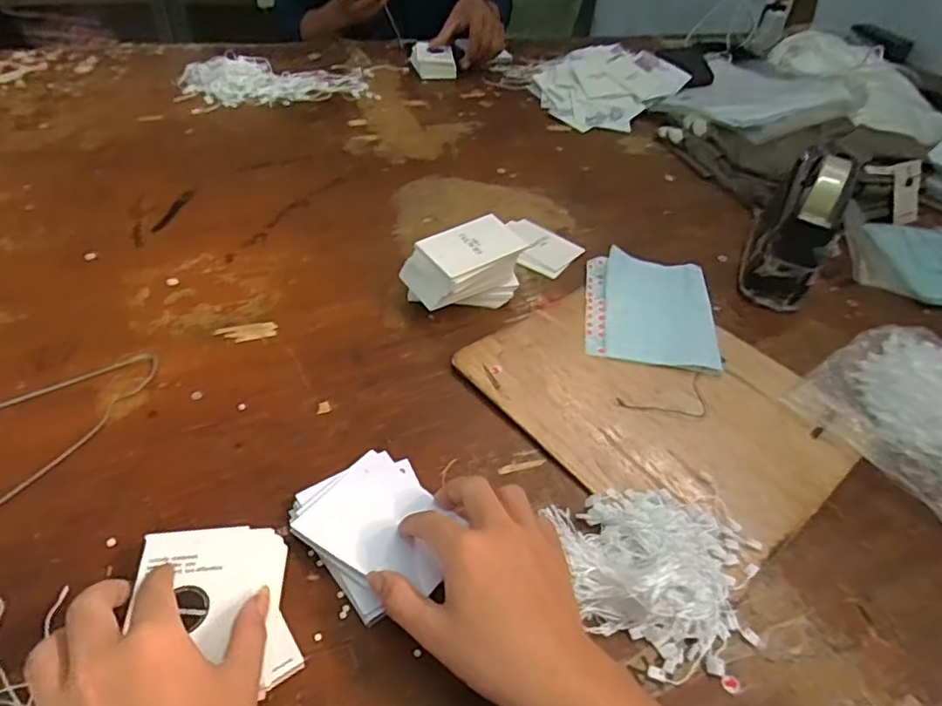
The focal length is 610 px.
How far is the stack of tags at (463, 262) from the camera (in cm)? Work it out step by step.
Endpoints: (404, 262), (516, 262)
Actual size ≈ 10.9 cm
Apparent size = 516 - 404 = 112 px
Distance = focal length × actual size / apparent size = 610 × 10.9 / 112 = 59.4 cm
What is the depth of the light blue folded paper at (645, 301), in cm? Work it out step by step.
Endpoints: (584, 310), (712, 310)
Actual size ≈ 12.9 cm
Apparent size = 712 - 584 = 128 px
Distance = focal length × actual size / apparent size = 610 × 12.9 / 128 = 61.5 cm
